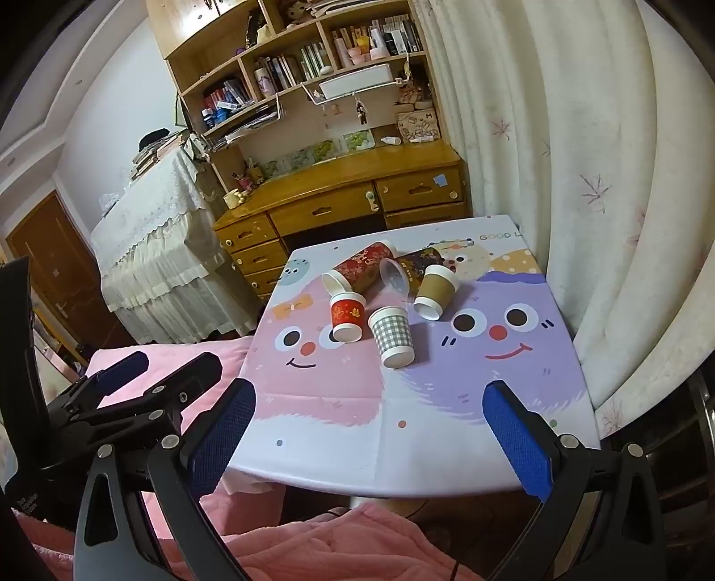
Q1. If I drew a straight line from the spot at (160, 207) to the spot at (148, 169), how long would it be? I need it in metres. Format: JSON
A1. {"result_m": 0.412}

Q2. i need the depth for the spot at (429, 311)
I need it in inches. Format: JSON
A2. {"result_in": 22.1}

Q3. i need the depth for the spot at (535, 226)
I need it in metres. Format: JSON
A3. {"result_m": 0.594}

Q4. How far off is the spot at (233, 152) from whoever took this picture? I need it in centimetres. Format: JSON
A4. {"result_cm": 175.0}

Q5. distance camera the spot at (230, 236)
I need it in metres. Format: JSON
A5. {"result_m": 1.549}

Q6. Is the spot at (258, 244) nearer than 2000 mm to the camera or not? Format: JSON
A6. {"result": true}

